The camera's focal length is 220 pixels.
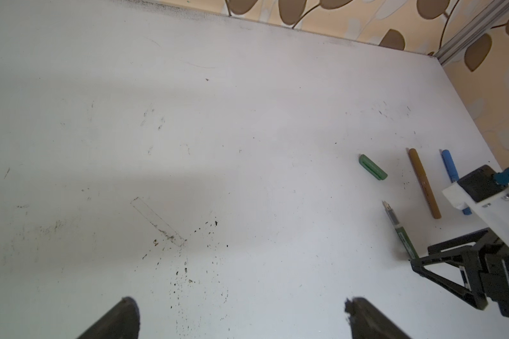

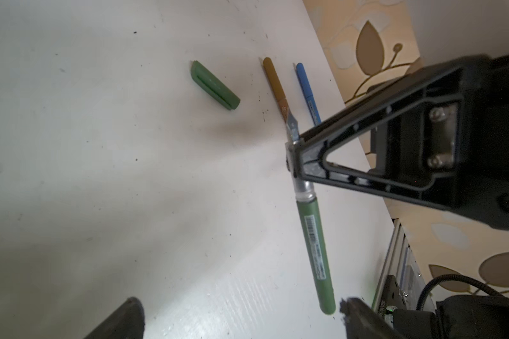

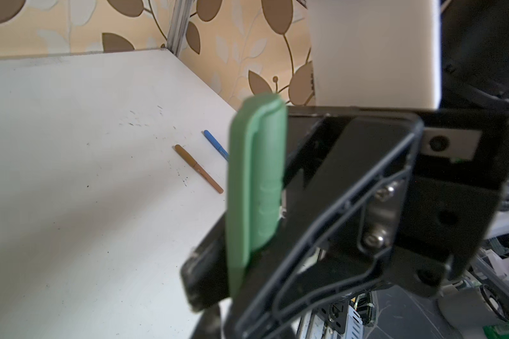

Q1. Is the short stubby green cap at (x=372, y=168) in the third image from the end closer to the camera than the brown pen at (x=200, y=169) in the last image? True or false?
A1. true

